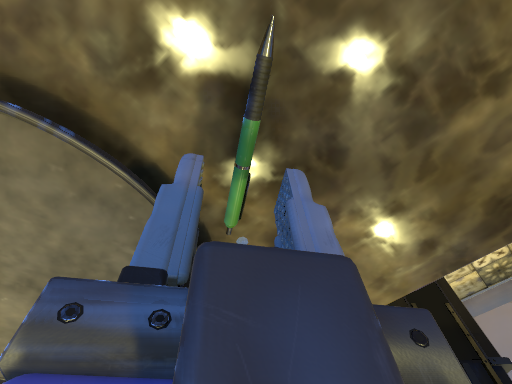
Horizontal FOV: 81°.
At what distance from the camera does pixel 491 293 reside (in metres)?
1.81

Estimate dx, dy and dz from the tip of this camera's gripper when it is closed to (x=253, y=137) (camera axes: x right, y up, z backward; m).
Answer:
(0.006, 0.028, -0.018)

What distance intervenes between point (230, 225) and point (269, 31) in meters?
0.12

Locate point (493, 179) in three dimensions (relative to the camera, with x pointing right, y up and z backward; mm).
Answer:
(166, 9, -211)

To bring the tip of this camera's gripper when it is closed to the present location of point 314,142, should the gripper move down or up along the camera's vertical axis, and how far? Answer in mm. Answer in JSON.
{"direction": "up", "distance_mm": 27}

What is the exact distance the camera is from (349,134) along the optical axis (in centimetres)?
18.7

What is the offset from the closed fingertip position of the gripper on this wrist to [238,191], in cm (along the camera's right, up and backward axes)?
(-0.4, -0.4, -3.7)

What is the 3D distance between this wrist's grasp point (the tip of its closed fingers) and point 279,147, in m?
0.05

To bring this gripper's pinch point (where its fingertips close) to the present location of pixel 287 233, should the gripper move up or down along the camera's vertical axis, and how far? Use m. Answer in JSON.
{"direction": "down", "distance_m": 0.022}

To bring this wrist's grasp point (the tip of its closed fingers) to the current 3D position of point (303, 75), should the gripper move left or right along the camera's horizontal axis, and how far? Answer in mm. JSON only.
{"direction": "right", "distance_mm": 34}

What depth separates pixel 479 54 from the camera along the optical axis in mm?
165

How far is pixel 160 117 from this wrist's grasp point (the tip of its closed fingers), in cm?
6.5

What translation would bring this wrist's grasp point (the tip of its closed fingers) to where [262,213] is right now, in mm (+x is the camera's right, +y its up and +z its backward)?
(12, -20, -61)

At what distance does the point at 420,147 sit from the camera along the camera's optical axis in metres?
0.20

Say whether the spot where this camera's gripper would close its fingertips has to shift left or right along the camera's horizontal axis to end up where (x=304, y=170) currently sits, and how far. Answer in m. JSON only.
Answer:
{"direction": "right", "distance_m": 0.040}

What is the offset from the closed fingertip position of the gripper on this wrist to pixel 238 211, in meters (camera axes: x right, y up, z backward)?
(-0.004, -0.017, -0.048)

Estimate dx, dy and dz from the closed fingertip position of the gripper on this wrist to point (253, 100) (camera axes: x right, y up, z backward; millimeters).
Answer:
(6, 46, -6)

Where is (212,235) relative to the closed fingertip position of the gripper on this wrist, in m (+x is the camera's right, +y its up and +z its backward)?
(-0.025, -0.037, -0.070)
